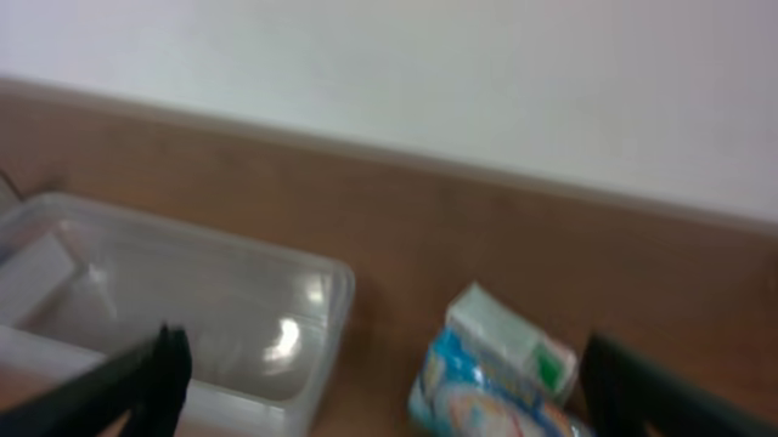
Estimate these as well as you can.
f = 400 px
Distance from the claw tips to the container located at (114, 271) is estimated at 43 centimetres.
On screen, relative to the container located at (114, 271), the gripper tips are lower.
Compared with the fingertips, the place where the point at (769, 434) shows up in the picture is lower.
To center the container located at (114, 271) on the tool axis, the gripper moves 29 centimetres left and 16 centimetres down.
